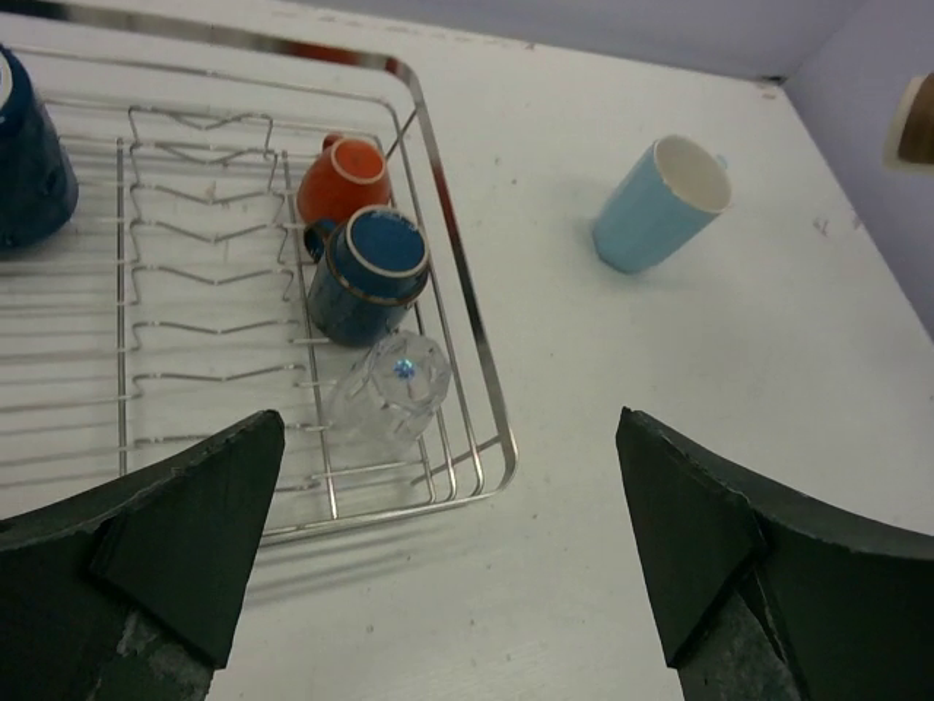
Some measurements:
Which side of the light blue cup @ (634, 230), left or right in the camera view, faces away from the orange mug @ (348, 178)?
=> Right
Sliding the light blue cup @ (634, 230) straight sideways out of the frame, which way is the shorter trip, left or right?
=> Right
